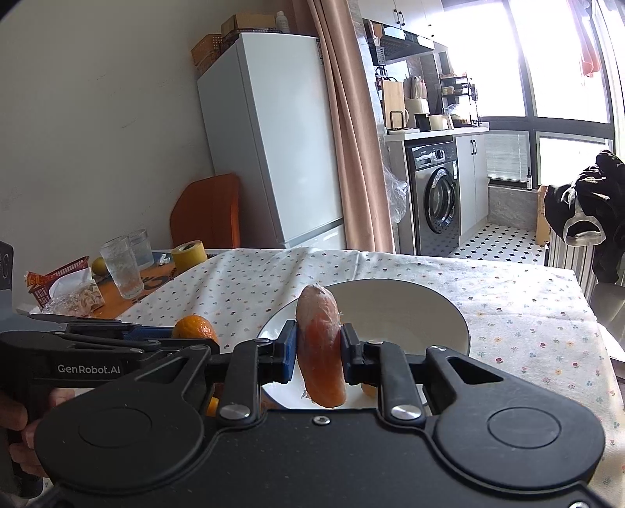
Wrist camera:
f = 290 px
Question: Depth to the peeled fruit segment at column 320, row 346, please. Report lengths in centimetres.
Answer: About 12.1 centimetres from the camera.

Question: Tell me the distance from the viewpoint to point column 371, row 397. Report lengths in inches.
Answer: Approximately 8.9 inches.

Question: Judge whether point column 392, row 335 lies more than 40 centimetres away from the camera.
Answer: no

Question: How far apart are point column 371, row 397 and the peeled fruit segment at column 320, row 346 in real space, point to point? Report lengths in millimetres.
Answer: That's roughly 140 millimetres.

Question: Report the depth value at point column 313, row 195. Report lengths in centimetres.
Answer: Somewhere near 118.2 centimetres.

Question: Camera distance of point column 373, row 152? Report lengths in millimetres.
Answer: It's about 1245 millimetres away.

